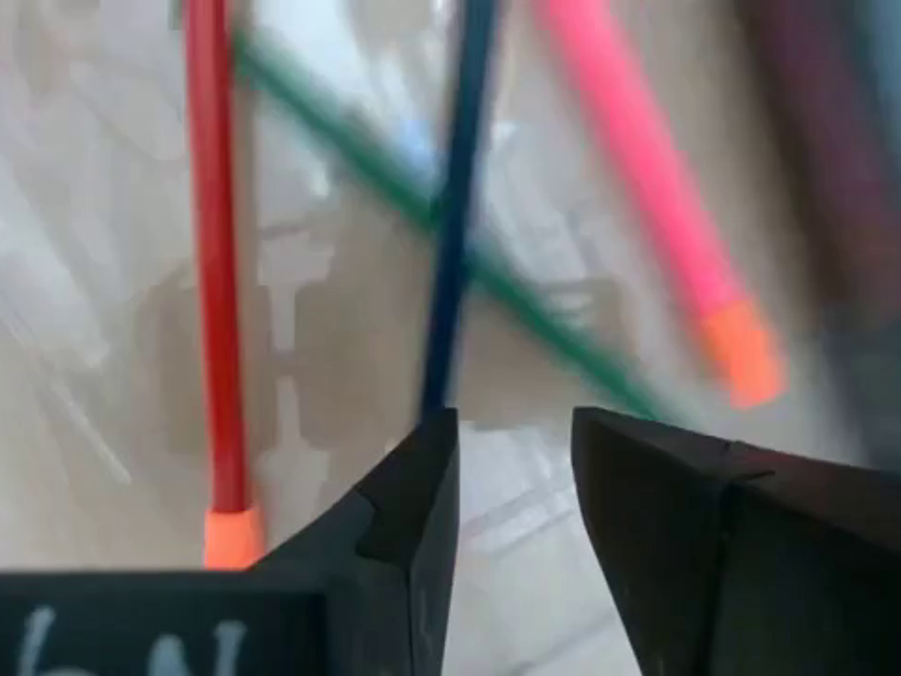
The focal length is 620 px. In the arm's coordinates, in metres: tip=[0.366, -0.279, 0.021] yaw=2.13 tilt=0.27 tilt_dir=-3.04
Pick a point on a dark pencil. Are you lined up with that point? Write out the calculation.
Dark pencil: pixel (457, 160)
Where the gripper would land: (493, 400)
Gap right in the picture ≈ -0.009 m
Gap up in the picture ≈ 0.052 m
Picture right, in the arm's axes = (cos(yaw), sin(yaw)) = (cos(2.13), sin(2.13)) = (-0.531, 0.848)
Picture up, in the arm's axes = (-sin(yaw), cos(yaw)) = (-0.848, -0.531)
Move = gap right * picture right + gap up * picture up = -0.009 * (-0.531, 0.848) + 0.052 * (-0.848, -0.531) = (-0.039, -0.035) m
Target = tip + move = (0.366, -0.279) + (-0.039, -0.035) = (0.327, -0.314) m
Distance to move = sqrt((-0.039)^2 + (-0.035)^2) = 0.052 m
Lined up (within 0.02 m)? 0.052 >= 0.02, so no
